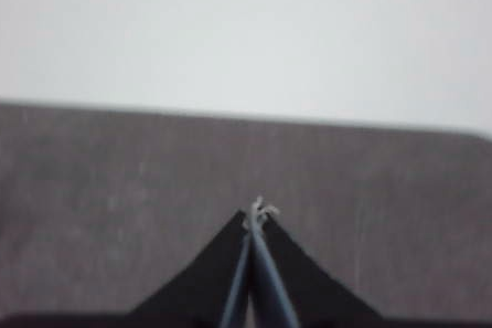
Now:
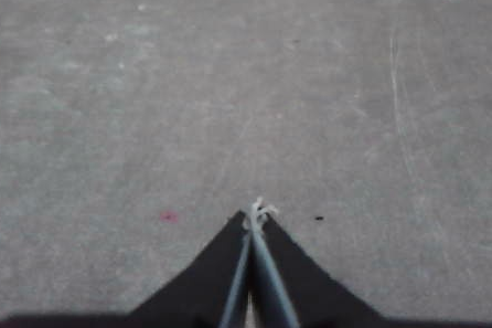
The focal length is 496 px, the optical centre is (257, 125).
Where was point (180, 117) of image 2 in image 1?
hidden
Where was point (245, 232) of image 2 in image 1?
on the gripper
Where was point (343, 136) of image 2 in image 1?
out of view
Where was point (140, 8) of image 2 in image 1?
[141, 169]
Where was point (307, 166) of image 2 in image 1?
out of view
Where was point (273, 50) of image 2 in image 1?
hidden
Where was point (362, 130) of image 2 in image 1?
hidden
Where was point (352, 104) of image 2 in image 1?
hidden
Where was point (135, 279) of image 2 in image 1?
out of view
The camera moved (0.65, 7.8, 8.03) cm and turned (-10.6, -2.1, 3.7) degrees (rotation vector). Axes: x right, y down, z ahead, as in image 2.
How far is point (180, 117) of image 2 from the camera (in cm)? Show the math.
Match in image 1: hidden, so can't triangulate
Depth by eye: about 38.1 cm
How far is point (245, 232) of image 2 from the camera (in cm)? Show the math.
Match in image 1: it moves with the camera, so can't triangulate
Depth by eye: about 11.2 cm
